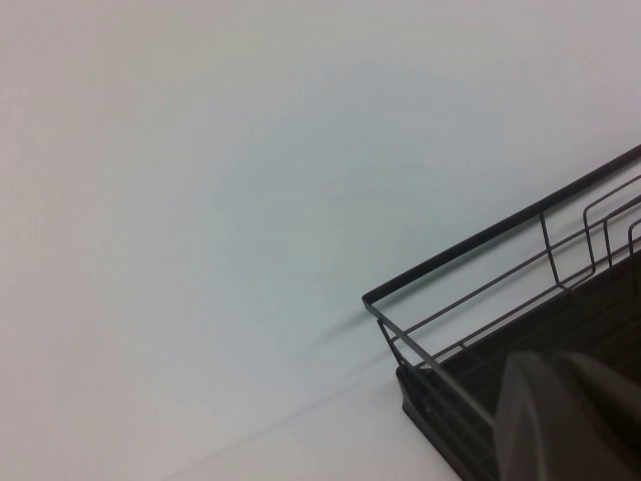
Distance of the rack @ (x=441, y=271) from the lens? 22.8 inches
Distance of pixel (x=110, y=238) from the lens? 19.1 inches
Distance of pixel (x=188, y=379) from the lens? 22.0 inches
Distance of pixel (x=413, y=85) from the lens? 20.3 inches
